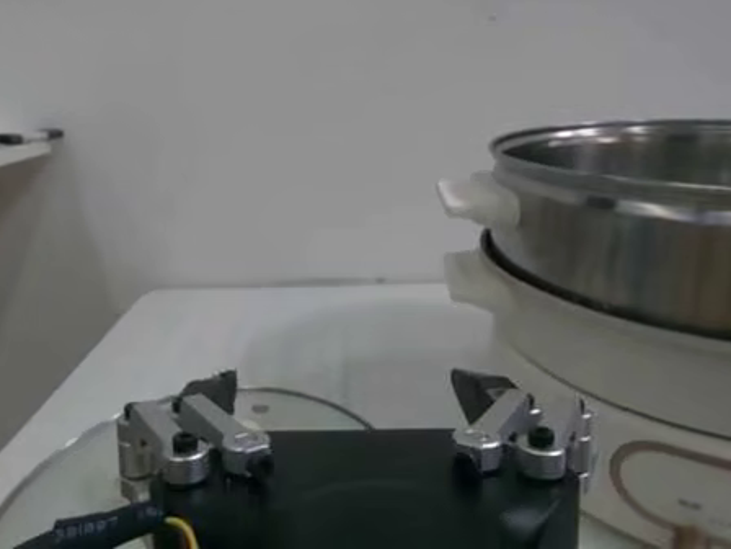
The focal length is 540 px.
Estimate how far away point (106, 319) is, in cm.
77.1
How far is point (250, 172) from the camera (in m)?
0.69
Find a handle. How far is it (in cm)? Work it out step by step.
Location: (478, 201)
Edge pixels: (441, 200), (518, 200)
Size in the image = 518 - 441 = 77 px
True size ~ 4.7 cm
Distance from the camera = focal length * true size / size in the image = 540 * 4.7 / 77 = 33.0 cm
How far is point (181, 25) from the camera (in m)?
0.64
